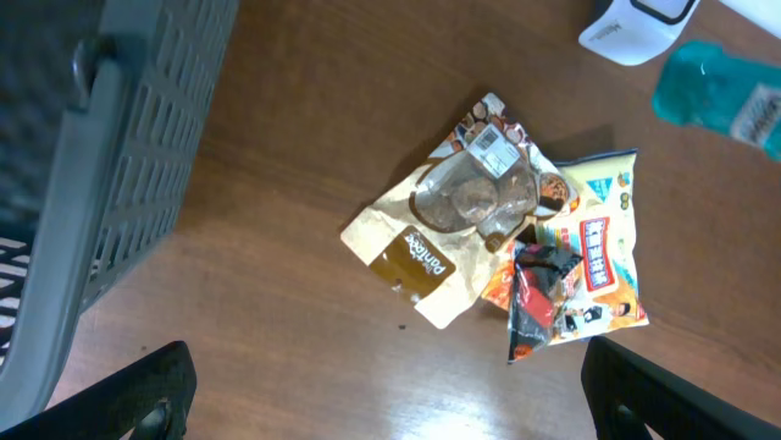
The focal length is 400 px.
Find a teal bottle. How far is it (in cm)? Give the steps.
Position in the image: (716, 93)
Endpoints: (716, 130), (741, 59)
Span in pixels = √((741 - 716)² + (130 - 59)²) = 75 px
Physical span ≈ 5.6 cm
Depth = focal length · physical span / span in pixels = 400 · 5.6 / 75 = 29.9 cm
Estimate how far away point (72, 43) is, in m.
0.335
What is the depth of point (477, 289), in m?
0.435
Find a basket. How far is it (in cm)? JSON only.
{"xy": [104, 87], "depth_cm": 13.9}
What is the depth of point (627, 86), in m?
0.488
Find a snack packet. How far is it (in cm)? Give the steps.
Position in the image: (427, 237)
Endpoints: (389, 283), (536, 145)
Span in pixels = √((536 - 389)² + (283 - 145)²) = 202 px
Physical span ≈ 22.2 cm
Depth = focal length · physical span / span in pixels = 400 · 22.2 / 202 = 44.0 cm
